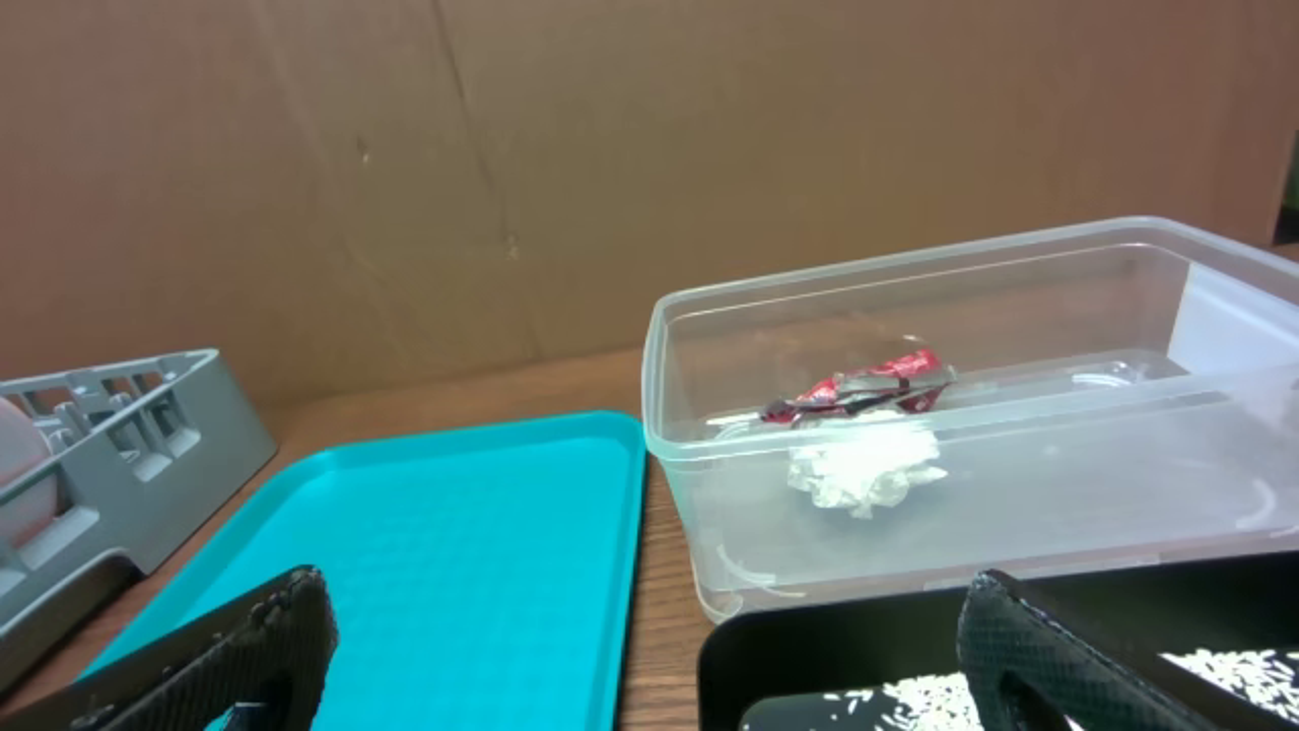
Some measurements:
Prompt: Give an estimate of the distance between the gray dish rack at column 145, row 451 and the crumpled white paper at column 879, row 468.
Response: 0.506 metres.

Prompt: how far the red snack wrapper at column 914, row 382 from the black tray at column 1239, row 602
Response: 0.177 metres.

